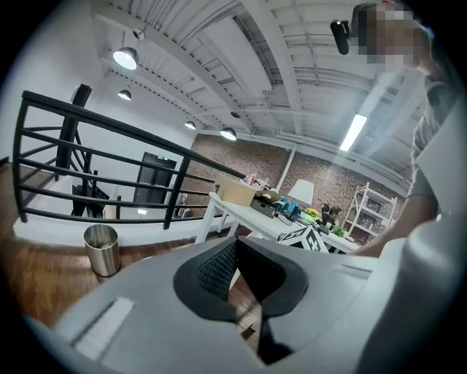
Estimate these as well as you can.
I'm curious how long the cardboard box is. Tell me briefly.
Answer:
About 28.4 centimetres.
From this photo, how wide is the cardboard box? Tell me briefly.
Answer:
I'd say 13.6 centimetres.
How far off is the cardboard box from whoever took this picture? Tell me briefly.
Answer:
Roughly 68.8 centimetres from the viewpoint.
